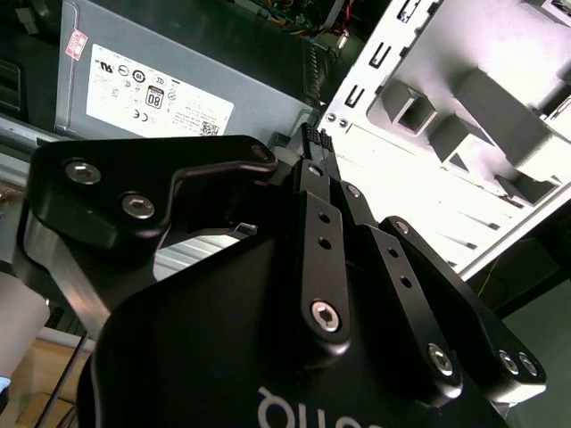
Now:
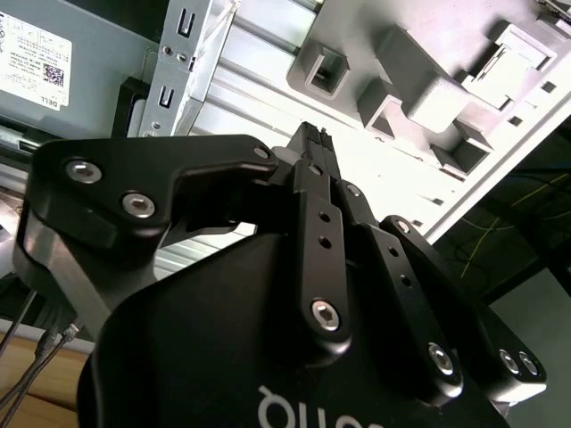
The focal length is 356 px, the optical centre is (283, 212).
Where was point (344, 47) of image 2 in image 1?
[425, 87]
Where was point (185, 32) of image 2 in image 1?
[350, 103]
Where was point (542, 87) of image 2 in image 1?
out of view
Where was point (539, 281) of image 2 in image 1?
[557, 292]
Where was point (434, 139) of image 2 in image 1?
[499, 170]
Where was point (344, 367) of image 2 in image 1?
on the gripper
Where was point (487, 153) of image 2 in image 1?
[556, 186]
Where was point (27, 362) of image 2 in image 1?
[61, 367]
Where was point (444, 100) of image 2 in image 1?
[552, 154]
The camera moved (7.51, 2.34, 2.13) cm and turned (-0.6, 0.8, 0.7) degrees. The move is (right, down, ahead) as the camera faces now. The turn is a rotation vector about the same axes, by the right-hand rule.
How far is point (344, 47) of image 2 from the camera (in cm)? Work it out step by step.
Same point in image 1: (425, 87)
Lens distortion: small
With the camera's turn undone = (425, 87) rotated by (0.6, -0.8, -0.7) degrees = (418, 82)
Shift in x = 418 − 344 = 74 px
Pixels from centre = 418 − 283 = 135 px
Depth = (focal length × move right − pixels from centre × move ahead) ÷ shift = (356 × 7.51 − 135 × 2.13) ÷ 74 = (2673.56 − 287.55) ÷ 74 = 2386.01 ÷ 74 = 32.2 cm
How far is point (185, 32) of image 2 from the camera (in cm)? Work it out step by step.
Same point in image 1: (350, 103)
Lens distortion: small
With the camera's turn undone = (350, 103) rotated by (0.6, -0.8, -0.7) degrees = (344, 98)
Shift in x = 344 − 185 = 159 px
Pixels from centre = 344 − 283 = 61 px
Depth = (focal length × move right − pixels from centre × move ahead) ÷ shift = (356 × 7.51 − 61 × 2.13) ÷ 159 = (2673.56 − 129.93) ÷ 159 = 2543.63 ÷ 159 = 16.0 cm
